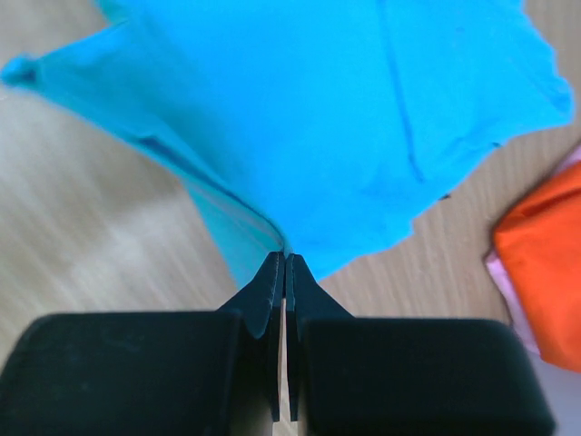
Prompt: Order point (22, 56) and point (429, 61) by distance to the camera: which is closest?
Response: point (22, 56)

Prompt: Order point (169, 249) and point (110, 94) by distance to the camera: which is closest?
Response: point (110, 94)

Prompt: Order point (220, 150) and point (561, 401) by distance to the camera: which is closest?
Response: point (220, 150)

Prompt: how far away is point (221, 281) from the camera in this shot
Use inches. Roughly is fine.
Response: 11

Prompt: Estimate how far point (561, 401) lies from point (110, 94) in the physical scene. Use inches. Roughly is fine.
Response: 22

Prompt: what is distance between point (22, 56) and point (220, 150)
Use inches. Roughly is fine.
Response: 5

